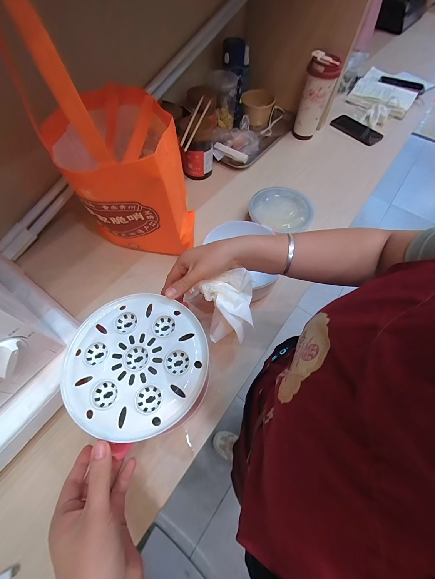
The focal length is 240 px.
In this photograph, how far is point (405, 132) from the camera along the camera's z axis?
0.855 metres

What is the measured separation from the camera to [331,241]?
0.314 metres

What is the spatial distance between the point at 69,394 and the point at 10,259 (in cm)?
42.5

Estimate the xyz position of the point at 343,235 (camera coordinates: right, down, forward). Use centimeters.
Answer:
(16.6, -7.2, 31.8)

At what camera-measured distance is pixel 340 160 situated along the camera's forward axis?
0.761 meters

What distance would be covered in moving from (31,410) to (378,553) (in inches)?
15.67

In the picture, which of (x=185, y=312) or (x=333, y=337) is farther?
(x=185, y=312)

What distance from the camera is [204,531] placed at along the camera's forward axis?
946 millimetres

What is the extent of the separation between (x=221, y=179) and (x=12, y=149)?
1.525ft

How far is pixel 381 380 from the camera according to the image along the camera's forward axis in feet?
0.434

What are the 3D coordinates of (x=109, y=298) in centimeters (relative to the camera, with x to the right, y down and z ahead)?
(-22.4, 1.8, 49.8)

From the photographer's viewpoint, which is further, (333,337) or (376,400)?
(333,337)

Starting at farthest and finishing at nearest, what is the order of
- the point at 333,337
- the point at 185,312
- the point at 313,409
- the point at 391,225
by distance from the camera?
the point at 391,225 → the point at 185,312 → the point at 333,337 → the point at 313,409

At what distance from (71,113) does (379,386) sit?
36.9 cm

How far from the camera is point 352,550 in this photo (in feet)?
0.402

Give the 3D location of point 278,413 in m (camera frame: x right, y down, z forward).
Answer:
(0.051, 0.103, 0.200)

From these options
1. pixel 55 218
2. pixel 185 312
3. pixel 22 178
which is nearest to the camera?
pixel 185 312

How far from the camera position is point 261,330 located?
1.517ft

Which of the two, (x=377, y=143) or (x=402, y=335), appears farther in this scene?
(x=377, y=143)

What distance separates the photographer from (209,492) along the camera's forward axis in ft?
3.292

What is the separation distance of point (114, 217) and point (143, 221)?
48mm

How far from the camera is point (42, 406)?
0.333 meters

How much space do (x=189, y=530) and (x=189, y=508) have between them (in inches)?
2.64
